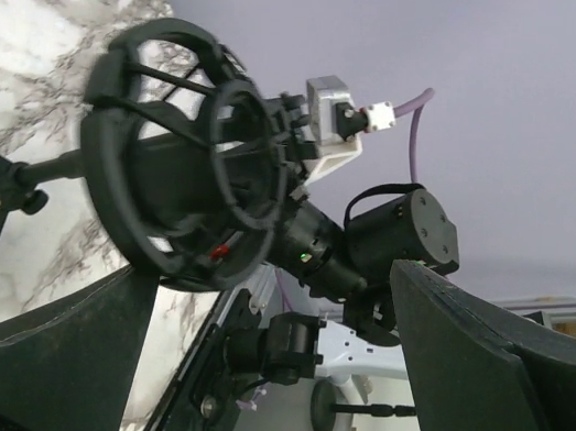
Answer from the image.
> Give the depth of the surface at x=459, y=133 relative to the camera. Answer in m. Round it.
About 0.66 m.
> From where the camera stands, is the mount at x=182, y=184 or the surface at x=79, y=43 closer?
The mount at x=182, y=184.
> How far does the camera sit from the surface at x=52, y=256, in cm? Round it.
About 40 cm.
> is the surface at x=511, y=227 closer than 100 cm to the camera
Yes.
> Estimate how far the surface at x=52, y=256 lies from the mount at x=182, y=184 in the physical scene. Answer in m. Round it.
About 0.33 m.
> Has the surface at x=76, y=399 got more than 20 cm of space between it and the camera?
No.
